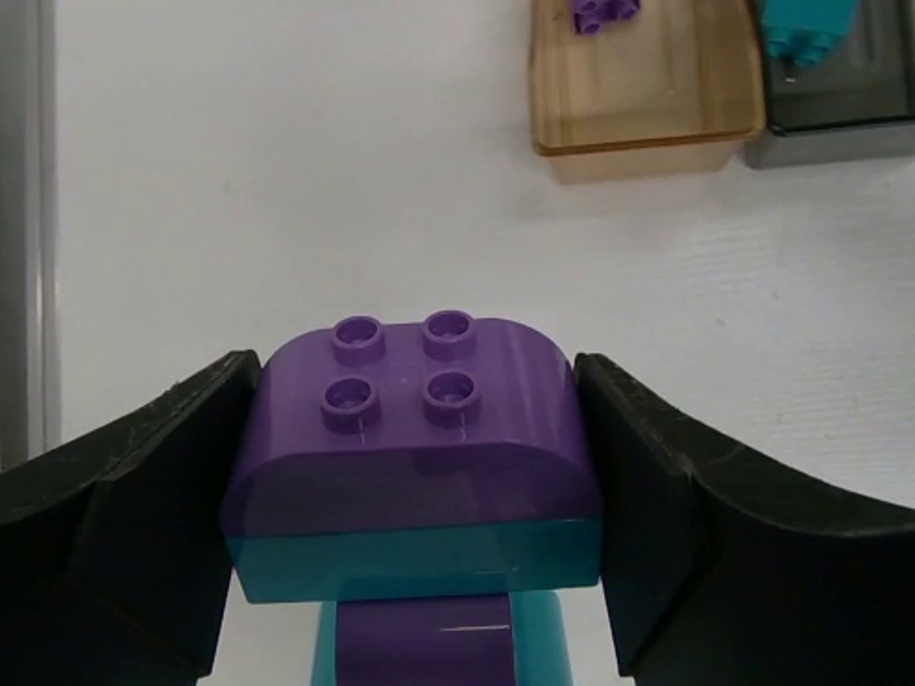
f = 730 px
### If a tape measure were stretched from the purple brick at column 435, row 422 to the teal lego at column 810, row 15, which way would it unroll in the image, right or left?
right

### If the column index for the purple brick at column 435, row 422 were accidentally copied from the teal lego at column 810, row 15, would it be too small or too large, with columns numbered left to right?
too large

### Towing the teal lego at column 810, row 15 and the purple brick at column 435, row 422 away from the lens together, is the teal lego at column 810, row 15 the trailing one?
no

